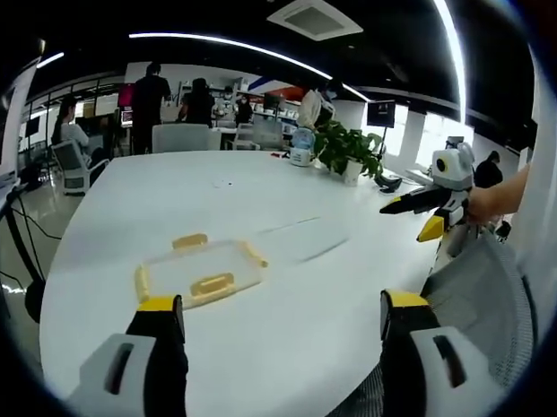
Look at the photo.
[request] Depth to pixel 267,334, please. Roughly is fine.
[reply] Approximately 19 centimetres.
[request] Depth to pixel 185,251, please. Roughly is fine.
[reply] Approximately 28 centimetres.
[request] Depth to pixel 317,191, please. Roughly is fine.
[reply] Approximately 68 centimetres.
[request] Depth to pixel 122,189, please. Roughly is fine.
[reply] Approximately 44 centimetres.
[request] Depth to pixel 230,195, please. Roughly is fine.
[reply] Approximately 53 centimetres.
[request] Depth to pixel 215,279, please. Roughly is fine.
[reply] Approximately 21 centimetres.
